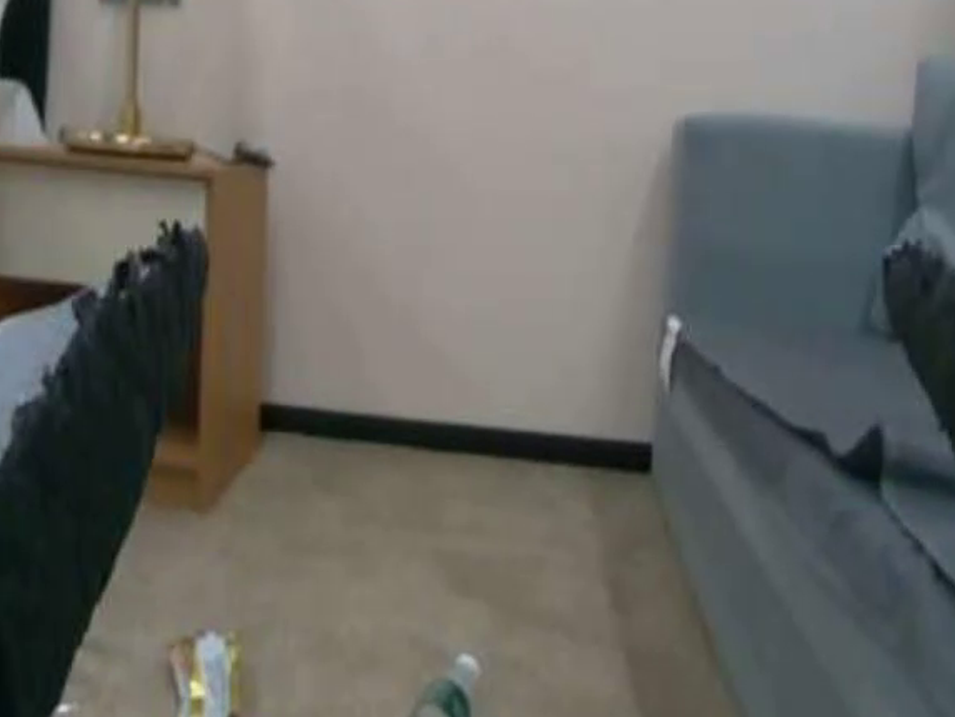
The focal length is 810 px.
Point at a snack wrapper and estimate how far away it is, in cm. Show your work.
Pixel: (205, 702)
Edges: (175, 706), (239, 706)
Size in the image = 239 − 175 = 64 px
Physical size ≈ 7.5 cm
Depth = focal length × physical size / size in the image = 810 × 7.5 / 64 = 94.9 cm
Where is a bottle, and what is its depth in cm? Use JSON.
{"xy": [440, 711], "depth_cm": 87.1}
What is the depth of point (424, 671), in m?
1.041
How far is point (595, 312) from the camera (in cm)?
172.5
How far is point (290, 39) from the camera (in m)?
1.720
